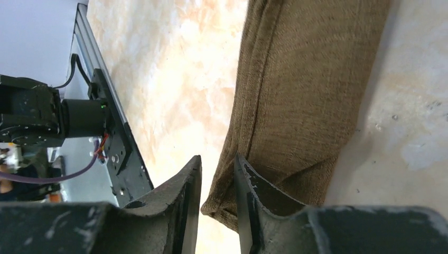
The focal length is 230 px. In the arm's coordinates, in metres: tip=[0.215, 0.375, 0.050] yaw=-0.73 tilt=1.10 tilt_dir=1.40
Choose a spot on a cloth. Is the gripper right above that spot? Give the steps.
Cloth: pixel (310, 41)
Where the gripper would land: (255, 154)
Offset right in the image ≈ 0.048 m
Offset up in the image ≈ 0.072 m
Image right, in the arm's axes = (cos(yaw), sin(yaw)) = (cos(-0.73), sin(-0.73)) = (0.745, -0.667)
Image up, in the arm's axes = (-sin(yaw), cos(yaw)) = (0.667, 0.745)
Move = offset right · image right + offset up · image up = 0.048 · (0.745, -0.667) + 0.072 · (0.667, 0.745) = (0.084, 0.022) m
New position = tip + move = (0.215, 0.375) + (0.084, 0.022) = (0.299, 0.397) m
Length of the move = √(0.084² + 0.022²) = 0.087 m
Lined up (within 0.02 m)? 0.087 ≥ 0.02, so no
